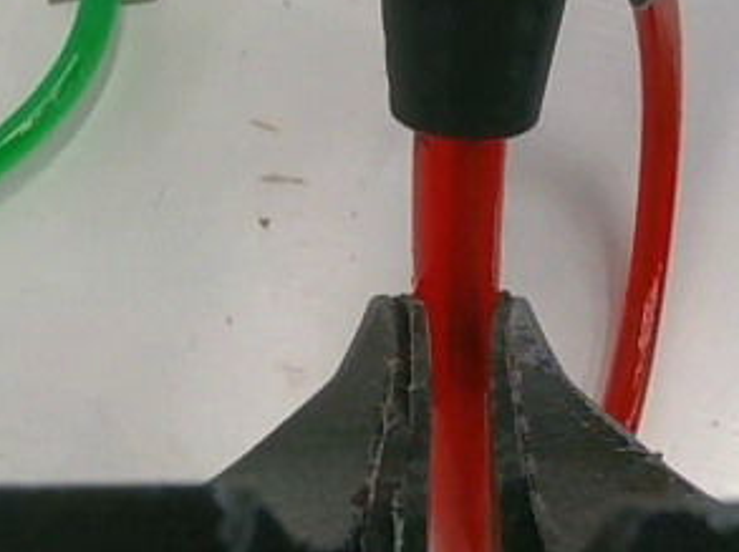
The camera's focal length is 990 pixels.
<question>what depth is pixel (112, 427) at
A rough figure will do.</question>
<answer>I'd say 32 centimeters.</answer>
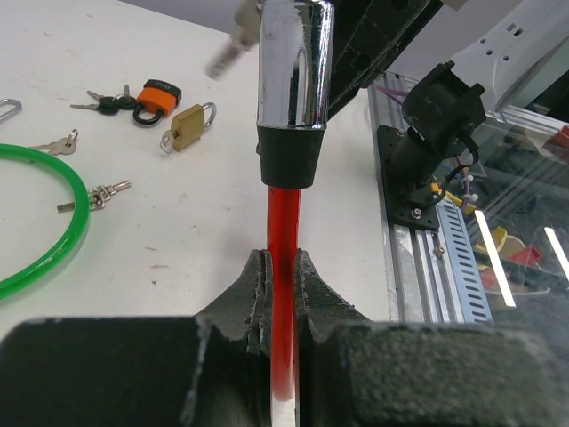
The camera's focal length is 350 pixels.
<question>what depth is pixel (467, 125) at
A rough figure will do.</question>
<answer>I'd say 39 centimeters.</answer>
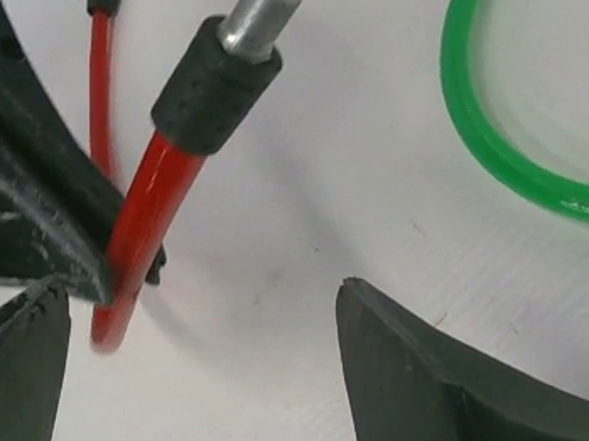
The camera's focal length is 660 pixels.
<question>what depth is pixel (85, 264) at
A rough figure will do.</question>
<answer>I'd say 17 centimeters.</answer>
